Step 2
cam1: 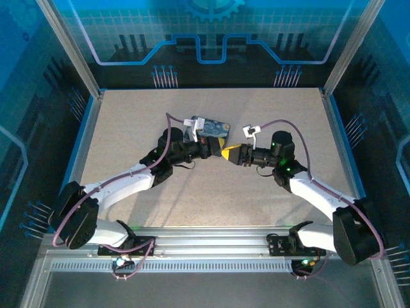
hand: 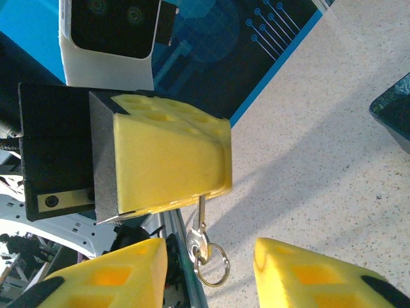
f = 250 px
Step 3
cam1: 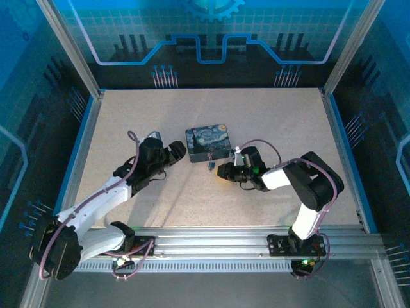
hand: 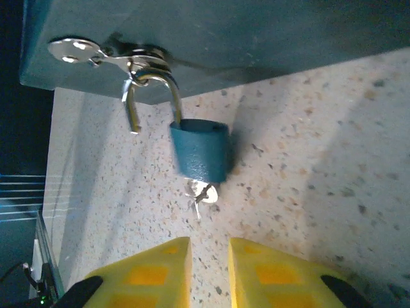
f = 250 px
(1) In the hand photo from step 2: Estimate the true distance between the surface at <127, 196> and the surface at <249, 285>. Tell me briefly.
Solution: Looks like 33.3 cm.
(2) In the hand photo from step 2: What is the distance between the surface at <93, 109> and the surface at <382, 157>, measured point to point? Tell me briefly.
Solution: 33.8 cm
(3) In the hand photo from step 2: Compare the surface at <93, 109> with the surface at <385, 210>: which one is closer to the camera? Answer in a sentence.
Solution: I'd say the surface at <93, 109>.
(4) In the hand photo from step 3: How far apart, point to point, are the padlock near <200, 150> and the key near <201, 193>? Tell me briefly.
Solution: Straight line: 3.7 cm.
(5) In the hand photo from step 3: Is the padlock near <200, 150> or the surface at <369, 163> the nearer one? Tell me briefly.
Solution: the surface at <369, 163>
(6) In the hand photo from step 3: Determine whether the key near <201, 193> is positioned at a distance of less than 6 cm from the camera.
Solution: nope
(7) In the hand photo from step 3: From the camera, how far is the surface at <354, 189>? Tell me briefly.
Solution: Maybe 7.2 cm.
